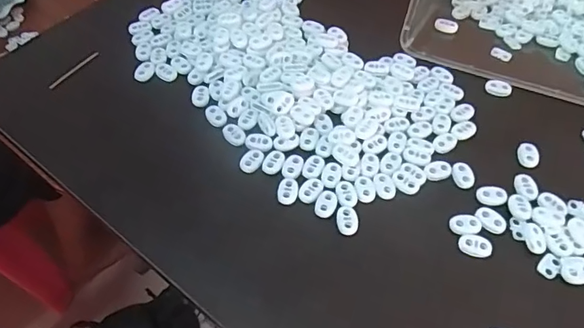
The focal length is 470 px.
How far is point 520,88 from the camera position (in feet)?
1.44

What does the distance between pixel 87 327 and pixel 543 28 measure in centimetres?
102.2

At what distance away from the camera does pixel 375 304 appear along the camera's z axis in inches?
14.24

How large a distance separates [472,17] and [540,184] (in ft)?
0.68

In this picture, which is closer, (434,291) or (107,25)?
(434,291)

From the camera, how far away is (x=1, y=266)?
904 millimetres

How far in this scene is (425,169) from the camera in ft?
1.25

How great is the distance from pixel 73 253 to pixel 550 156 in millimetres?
986

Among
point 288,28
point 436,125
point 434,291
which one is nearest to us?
point 434,291

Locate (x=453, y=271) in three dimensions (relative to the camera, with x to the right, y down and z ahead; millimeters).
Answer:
(122, 81, 361)

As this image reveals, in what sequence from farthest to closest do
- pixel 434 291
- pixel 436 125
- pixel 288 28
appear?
pixel 288 28 > pixel 436 125 > pixel 434 291

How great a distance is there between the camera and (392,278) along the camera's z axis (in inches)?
14.34

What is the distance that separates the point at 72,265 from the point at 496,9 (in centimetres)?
99.3

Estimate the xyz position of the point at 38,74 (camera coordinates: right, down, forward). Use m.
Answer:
(-0.230, -0.082, 0.422)

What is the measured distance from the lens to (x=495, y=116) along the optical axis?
16.53 inches

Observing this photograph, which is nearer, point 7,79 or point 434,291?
point 434,291

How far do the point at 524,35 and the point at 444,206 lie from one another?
22.6cm

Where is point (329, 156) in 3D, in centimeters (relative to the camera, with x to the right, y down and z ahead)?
(3.0, -0.6, 38.6)

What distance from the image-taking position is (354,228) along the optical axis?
35.1 centimetres

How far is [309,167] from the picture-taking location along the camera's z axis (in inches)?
14.92

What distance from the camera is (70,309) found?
1057mm

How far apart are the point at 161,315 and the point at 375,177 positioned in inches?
30.69
